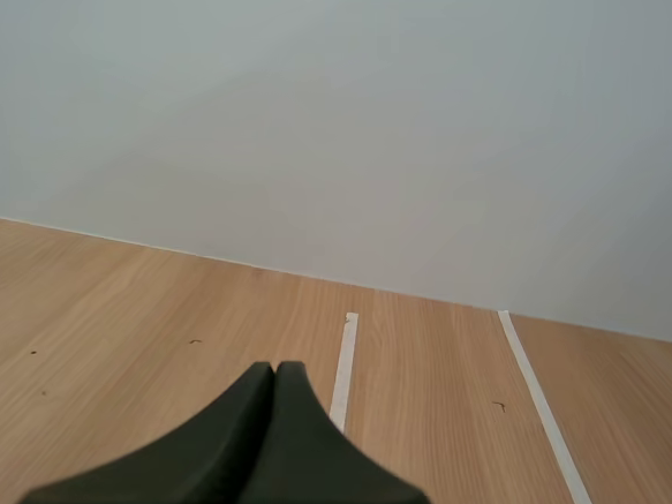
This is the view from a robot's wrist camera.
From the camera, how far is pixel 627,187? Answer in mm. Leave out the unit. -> 421
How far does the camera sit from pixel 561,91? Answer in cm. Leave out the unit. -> 39.2
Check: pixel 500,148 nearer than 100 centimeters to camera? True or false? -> true
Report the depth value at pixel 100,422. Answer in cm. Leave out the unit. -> 28.5
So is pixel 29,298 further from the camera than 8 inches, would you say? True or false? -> true
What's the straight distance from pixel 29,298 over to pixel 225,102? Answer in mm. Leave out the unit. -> 252
